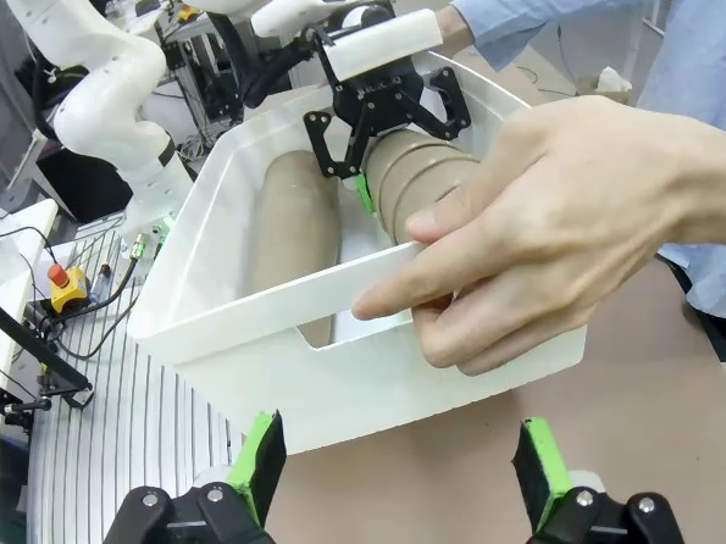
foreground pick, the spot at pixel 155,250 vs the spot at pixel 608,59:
the spot at pixel 155,250
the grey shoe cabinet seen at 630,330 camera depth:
can't see any grey shoe cabinet
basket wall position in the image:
382,382
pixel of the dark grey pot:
not in frame
